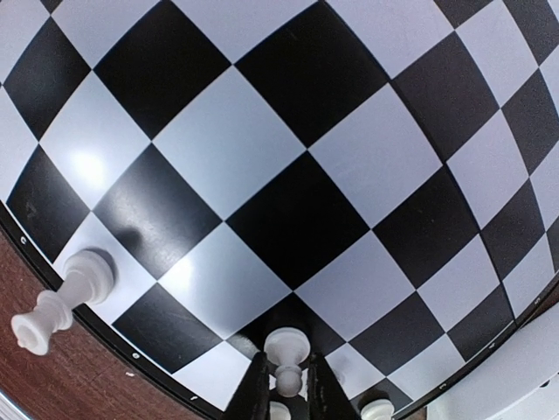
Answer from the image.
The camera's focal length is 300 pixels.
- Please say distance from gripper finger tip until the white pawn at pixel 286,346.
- about 0.010m
